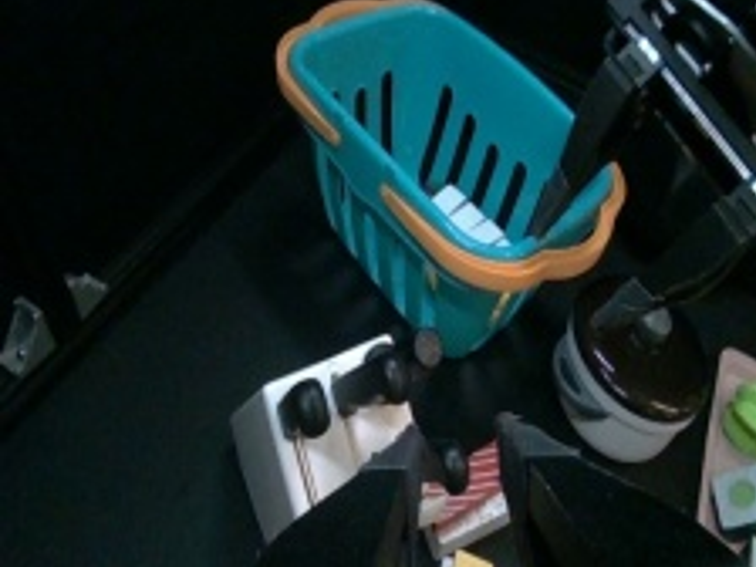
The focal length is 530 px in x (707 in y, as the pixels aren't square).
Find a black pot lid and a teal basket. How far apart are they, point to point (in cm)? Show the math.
Black pot lid: pixel (659, 372), depth ≈ 39.7 cm
Teal basket: pixel (399, 102), depth ≈ 51.3 cm
Offset across the image ≈ 28.2 cm
Depth offset = 51.3 - 39.7 = 11.6 cm
Total distance = √(offset across the image² + depth offset²) = √(28.2² + 11.6²) = 30.5 cm
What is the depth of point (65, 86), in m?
0.323
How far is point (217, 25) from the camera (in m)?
0.427
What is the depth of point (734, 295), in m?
0.584
